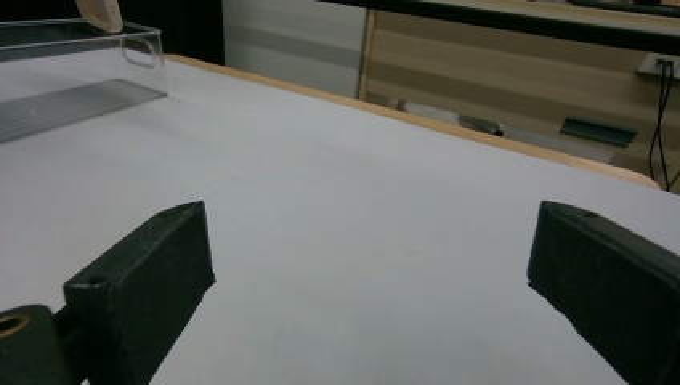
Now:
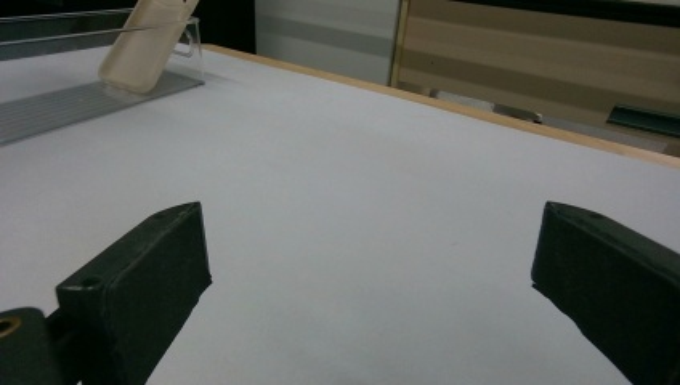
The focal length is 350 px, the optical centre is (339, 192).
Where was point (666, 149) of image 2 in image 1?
[612, 159]
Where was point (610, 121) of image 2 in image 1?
[563, 131]
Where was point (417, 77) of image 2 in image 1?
[385, 89]
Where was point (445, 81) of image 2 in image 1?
[412, 92]
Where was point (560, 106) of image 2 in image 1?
[519, 117]
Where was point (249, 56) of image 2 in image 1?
[215, 68]
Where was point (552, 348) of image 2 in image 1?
[504, 351]
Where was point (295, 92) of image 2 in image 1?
[262, 104]
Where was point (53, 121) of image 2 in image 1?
[1, 133]
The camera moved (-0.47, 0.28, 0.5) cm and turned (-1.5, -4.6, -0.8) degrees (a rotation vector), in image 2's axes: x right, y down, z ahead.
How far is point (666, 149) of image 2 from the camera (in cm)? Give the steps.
Match in image 1: (612, 159)
Lens distortion: small
With the camera's turn undone = (612, 159) rotated by (1.5, 4.6, 0.8) degrees = (662, 151)
Disparity in x = 662 - 666 = -4 px, too small to triangulate
Estimated depth: about 115.1 cm
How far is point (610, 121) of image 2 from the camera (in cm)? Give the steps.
Match in image 1: (563, 131)
Lens distortion: small
With the camera's turn undone = (563, 131) rotated by (1.5, 4.6, 0.8) degrees = (607, 121)
Disparity in x = 607 - 610 = -3 px, too small to triangulate
Estimated depth: about 119.2 cm
